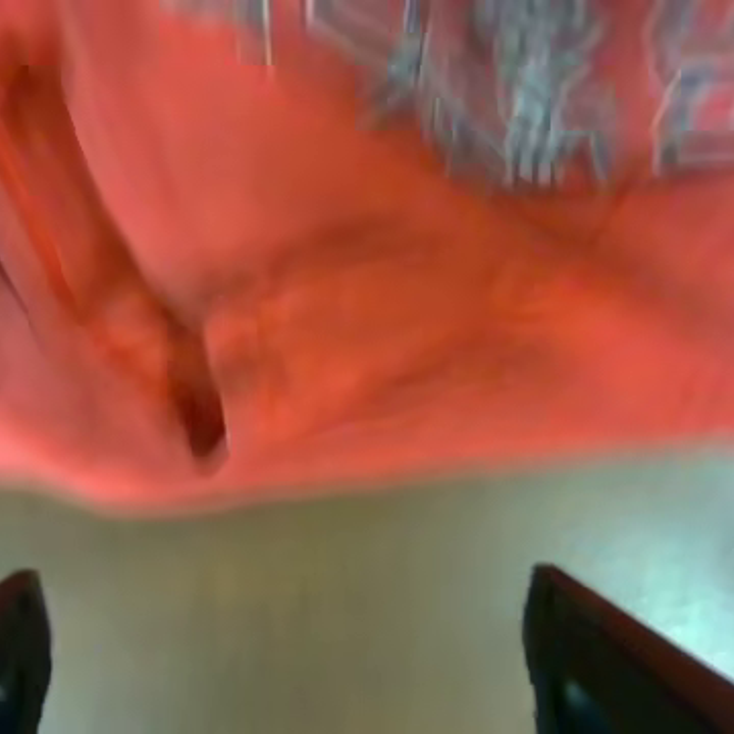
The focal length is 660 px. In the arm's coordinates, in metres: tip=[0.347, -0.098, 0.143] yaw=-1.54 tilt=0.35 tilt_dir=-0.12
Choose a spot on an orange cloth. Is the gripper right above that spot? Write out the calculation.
Orange cloth: at (178, 304)
Spot straight below the gripper: (268, 430)
Gap right in the picture ≈ -0.029 m
Gap up in the picture ≈ 0.041 m
Picture right, in the arm's axes = (cos(yaw), sin(yaw)) = (cos(-1.54), sin(-1.54)) = (0.031, -1.000)
Picture up, in the arm's axes = (-sin(yaw), cos(yaw)) = (1.000, 0.031)
Move = gap right · picture right + gap up · picture up = -0.029 · (0.031, -1.000) + 0.041 · (1.000, 0.031) = (0.040, 0.030) m
New position = tip + move = (0.347, -0.098) + (0.040, 0.030) = (0.387, -0.068) m
Distance to move = √(0.040² + 0.030²) = 0.050 m
Lined up (within 0.02 m)? 0.050 ≥ 0.02, so no
